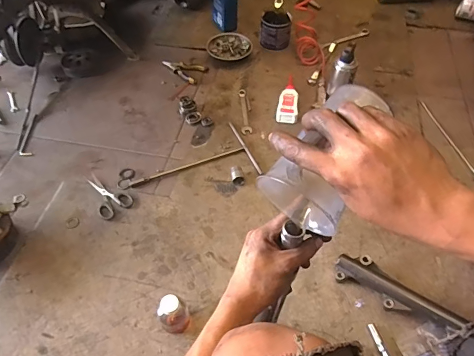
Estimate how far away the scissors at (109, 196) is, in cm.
93.1
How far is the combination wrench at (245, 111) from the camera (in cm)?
113.5
